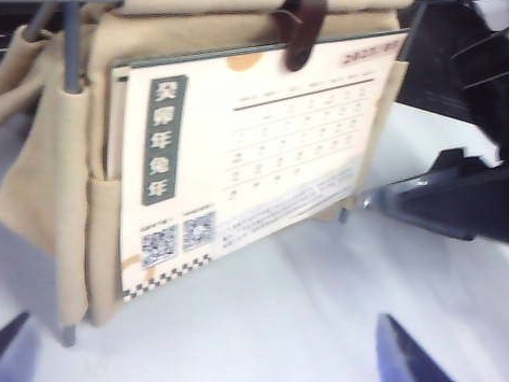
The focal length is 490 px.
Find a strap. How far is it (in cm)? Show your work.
Location: (301, 18)
Endpoints: (276, 19), (319, 29)
Apparent size = sqrt((319 - 276)^2 + (29 - 19)^2) = 44 px
Actual size: about 1.9 cm
Depth = focal length * actual size / apparent size = 490 * 1.9 / 44 = 21.2 cm
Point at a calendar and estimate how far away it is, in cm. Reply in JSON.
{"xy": [239, 145], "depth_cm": 22.0}
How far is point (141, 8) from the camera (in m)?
0.15
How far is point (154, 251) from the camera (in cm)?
22.0
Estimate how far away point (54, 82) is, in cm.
16.3
